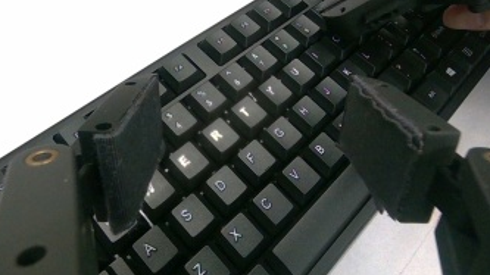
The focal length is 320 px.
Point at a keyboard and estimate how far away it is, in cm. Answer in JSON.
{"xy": [258, 206], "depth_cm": 13.4}
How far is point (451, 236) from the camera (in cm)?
6.8
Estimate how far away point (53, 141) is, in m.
0.14
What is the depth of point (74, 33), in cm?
19.1
